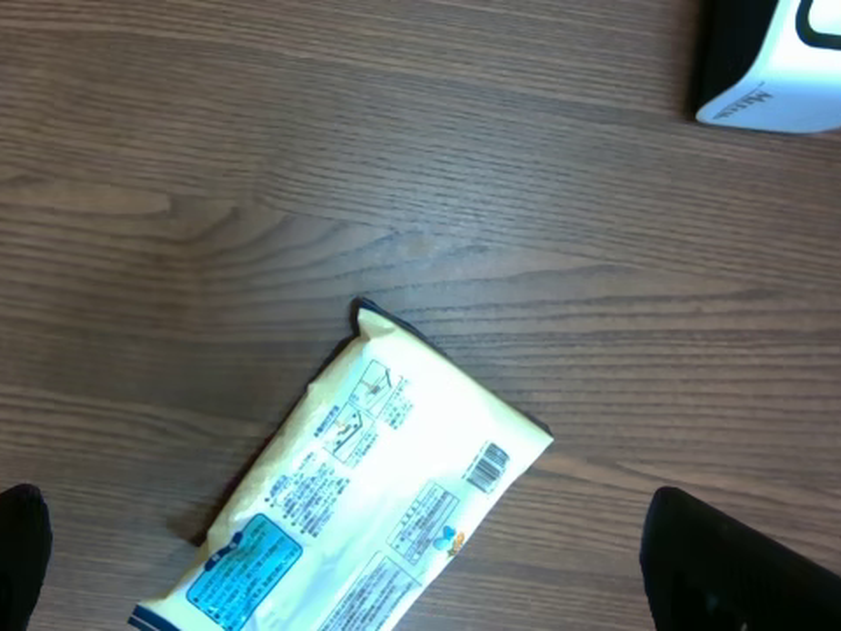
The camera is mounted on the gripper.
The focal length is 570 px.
On which side, left or right, of the fingers is the pale yellow pouch at (398,453)?
A) right
B) left
A) right
How far must the end effector move forward until its tips are level with the pale yellow pouch at (398,453)?
A) 3.3 in
B) 7.1 in
B) 7.1 in
